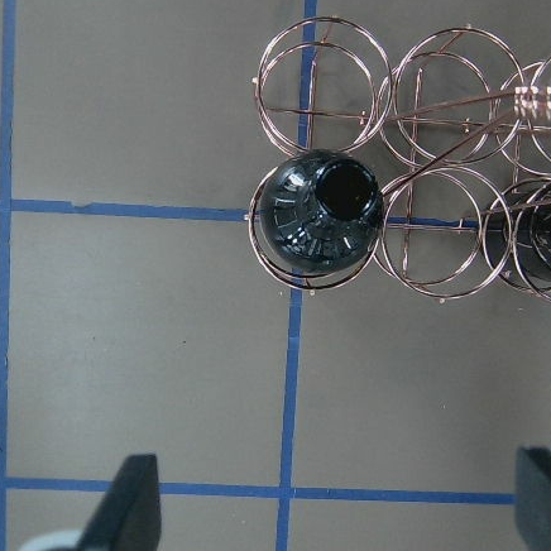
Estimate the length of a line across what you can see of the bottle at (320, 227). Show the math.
Physical span ≈ 6.8 cm
Edges: (320, 151), (320, 272)
Span in the image = 272 - 151 = 121 px
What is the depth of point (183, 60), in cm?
47.6
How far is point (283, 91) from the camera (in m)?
0.481
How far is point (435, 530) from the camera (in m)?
0.515
